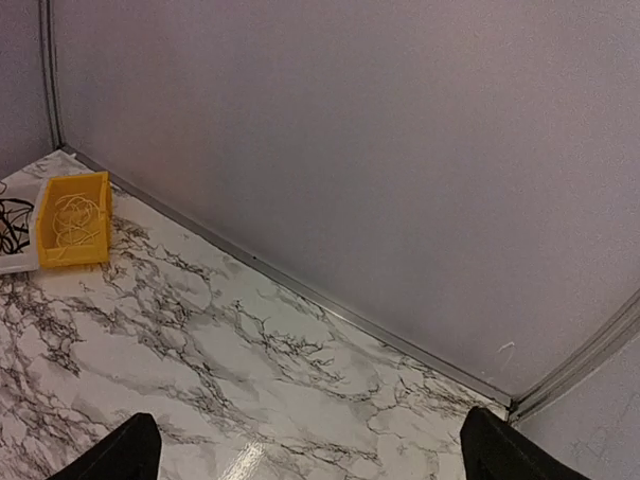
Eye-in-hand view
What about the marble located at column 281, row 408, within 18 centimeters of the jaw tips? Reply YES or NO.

NO

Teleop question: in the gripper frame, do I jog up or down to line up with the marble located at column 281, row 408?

down

